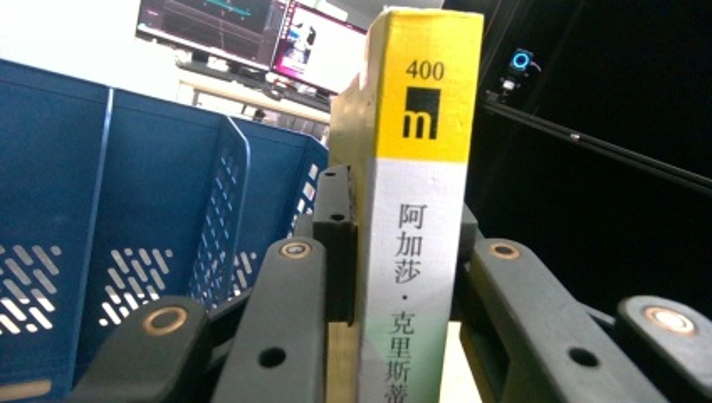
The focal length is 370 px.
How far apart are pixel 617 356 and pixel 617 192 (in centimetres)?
136.4

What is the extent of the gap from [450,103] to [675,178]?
51.45 inches

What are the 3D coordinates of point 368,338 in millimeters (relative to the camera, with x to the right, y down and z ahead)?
(3, 28, 75)

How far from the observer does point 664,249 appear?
105.9cm

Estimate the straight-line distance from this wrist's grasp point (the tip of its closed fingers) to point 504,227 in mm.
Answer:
1523

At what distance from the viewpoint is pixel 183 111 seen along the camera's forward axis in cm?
28.7

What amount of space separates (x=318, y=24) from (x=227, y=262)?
5.810ft

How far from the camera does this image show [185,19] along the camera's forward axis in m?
1.52

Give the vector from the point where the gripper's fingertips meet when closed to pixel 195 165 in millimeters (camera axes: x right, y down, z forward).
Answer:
(-146, -33, 197)

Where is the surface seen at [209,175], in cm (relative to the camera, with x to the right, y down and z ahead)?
(-12.8, -2.3, 31.6)

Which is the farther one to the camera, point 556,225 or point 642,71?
point 556,225

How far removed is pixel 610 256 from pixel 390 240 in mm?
1382

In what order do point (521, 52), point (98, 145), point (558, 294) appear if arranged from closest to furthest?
point (558, 294), point (98, 145), point (521, 52)

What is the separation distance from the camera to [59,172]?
10.34 inches

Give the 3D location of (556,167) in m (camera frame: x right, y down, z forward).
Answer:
(0.728, -0.126, 1.317)

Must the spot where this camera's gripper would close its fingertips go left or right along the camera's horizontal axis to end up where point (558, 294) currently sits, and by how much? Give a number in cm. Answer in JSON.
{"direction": "right", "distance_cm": 2.6}

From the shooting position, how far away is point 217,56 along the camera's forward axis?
1.64m

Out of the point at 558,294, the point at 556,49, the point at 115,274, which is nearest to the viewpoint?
the point at 558,294

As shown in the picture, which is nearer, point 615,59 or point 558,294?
point 558,294

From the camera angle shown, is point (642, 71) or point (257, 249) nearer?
point (257, 249)

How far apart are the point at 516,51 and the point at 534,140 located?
1.214 feet

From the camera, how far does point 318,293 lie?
0.212 feet

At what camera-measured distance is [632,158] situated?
1104mm

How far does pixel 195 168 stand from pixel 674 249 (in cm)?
129.0

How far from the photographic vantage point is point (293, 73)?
1.84 metres

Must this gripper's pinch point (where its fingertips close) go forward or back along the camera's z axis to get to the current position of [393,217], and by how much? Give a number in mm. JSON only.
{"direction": "back", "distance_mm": 40}

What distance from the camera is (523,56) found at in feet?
4.66
